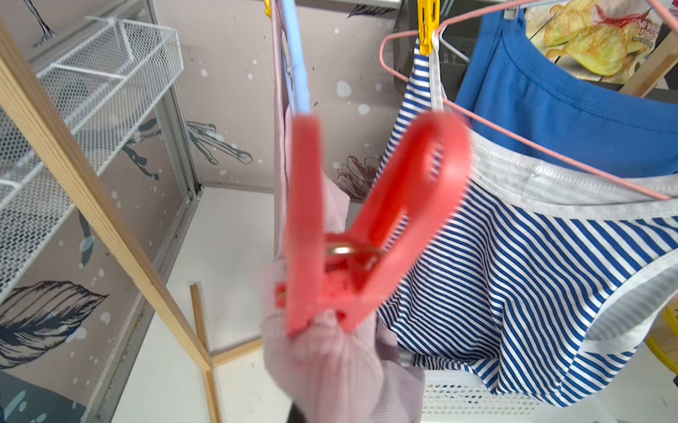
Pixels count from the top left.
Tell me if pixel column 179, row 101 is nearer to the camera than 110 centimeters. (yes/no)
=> Yes
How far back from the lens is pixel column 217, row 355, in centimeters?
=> About 45.4 centimeters
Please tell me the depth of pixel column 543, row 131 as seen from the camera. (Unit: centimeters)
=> About 37.2 centimeters
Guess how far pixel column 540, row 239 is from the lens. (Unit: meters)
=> About 0.331 meters
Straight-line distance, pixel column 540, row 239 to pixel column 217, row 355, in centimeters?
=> About 45.9 centimeters
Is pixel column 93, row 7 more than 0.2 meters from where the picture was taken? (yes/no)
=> Yes
